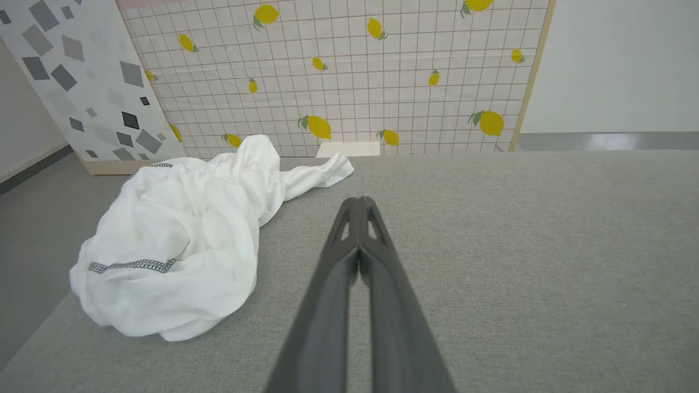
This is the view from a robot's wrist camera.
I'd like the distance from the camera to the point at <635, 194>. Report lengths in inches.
12.3 in.

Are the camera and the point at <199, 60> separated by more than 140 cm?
No.

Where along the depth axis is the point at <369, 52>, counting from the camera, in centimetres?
80.4 cm.

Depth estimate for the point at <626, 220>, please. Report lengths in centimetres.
27.7 cm.

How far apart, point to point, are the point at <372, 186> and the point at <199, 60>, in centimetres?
82.4 cm.

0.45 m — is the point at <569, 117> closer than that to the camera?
No.

